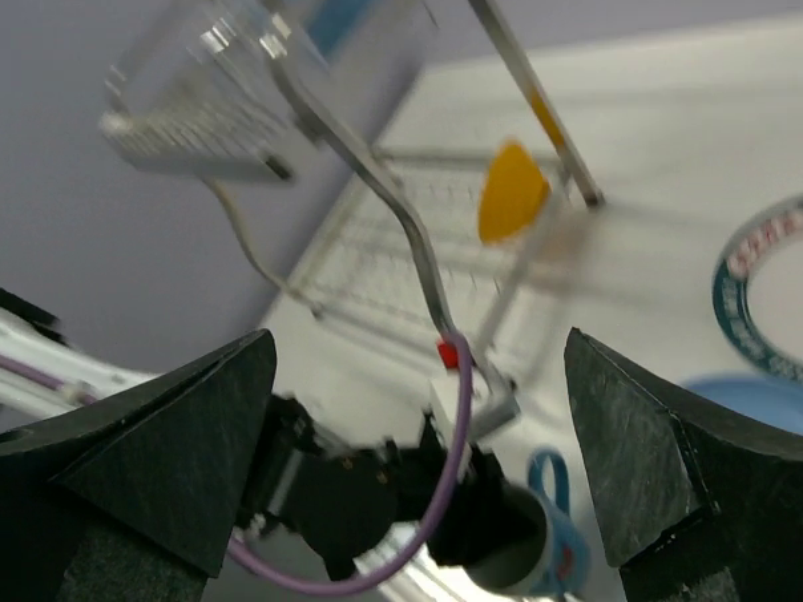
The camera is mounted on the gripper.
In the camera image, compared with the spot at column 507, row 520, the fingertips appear higher.
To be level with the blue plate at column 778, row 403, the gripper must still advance 11.4 cm.
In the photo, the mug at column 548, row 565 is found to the right of the gripper.
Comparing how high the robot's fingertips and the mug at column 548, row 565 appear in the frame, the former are higher.
